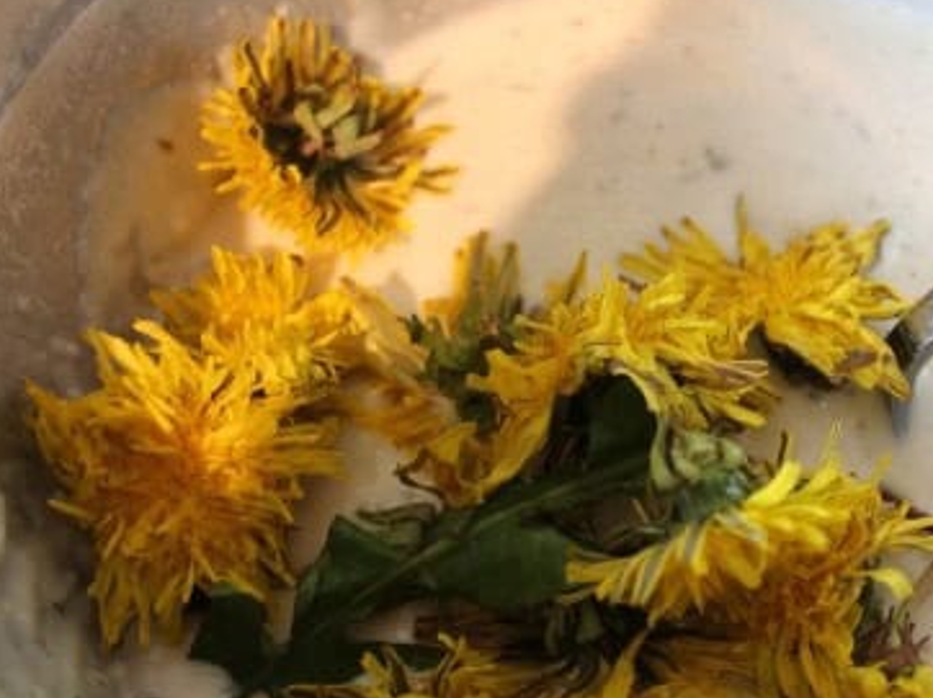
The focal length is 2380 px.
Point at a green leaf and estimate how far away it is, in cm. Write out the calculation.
Pixel: (429, 562)
Edge pixels: (217, 665), (650, 444)
Apparent span = sqrt((650 - 217)**2 + (665 - 444)**2) = 486 px
Physical span ~ 6.3 cm
Depth = focal length * physical span / apparent span = 2380 * 6.3 / 486 = 30.9 cm
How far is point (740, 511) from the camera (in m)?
0.28
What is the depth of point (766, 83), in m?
0.37
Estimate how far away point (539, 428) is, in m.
0.30
